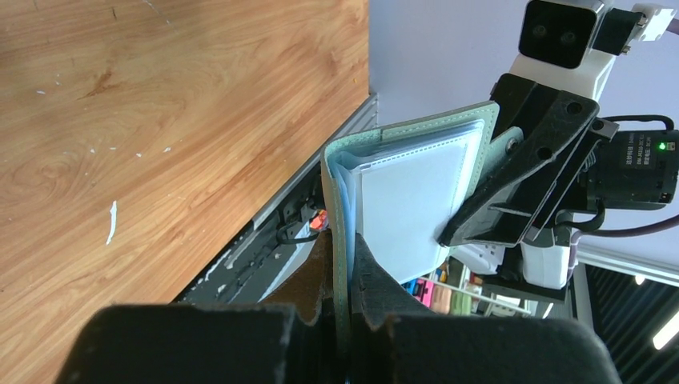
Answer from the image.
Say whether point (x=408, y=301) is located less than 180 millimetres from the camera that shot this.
yes
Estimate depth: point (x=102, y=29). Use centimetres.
22.2 centimetres
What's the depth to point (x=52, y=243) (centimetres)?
22.3 centimetres
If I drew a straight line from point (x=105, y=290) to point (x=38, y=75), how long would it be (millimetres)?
159 millimetres
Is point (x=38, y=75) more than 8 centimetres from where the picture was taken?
yes
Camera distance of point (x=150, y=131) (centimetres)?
27.1 centimetres
